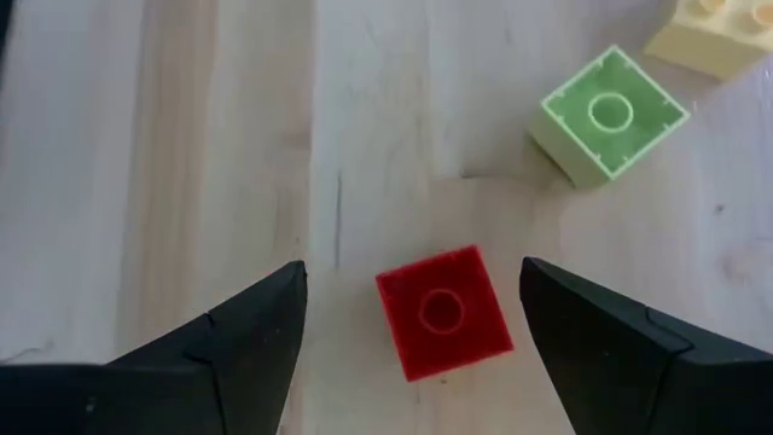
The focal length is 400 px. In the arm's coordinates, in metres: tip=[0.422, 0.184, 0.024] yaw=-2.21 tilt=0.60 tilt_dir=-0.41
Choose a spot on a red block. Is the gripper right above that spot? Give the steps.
Red block: at (443, 311)
Spot straight below the gripper: (424, 282)
Error right in the picture ≈ 0.005 m
Error up in the picture ≈ -0.009 m
Picture right, in the arm's axes = (cos(yaw), sin(yaw)) = (cos(-2.21), sin(-2.21)) = (-0.597, -0.803)
Picture up, in the arm's axes = (-sin(yaw), cos(yaw)) = (0.803, -0.597)
Move = error right × picture right + error up × picture up = 0.005 × (-0.597, -0.803) + (-0.009) × (0.803, -0.597) = (-0.010, 0.001) m
Goal = tip + move = (0.422, 0.184) + (-0.010, 0.001) = (0.412, 0.185) m
Distance to move = √((-0.010)² + 0.001²) = 0.010 m
Lined up (within 0.02 m)? 0.010 < 0.02, so yes
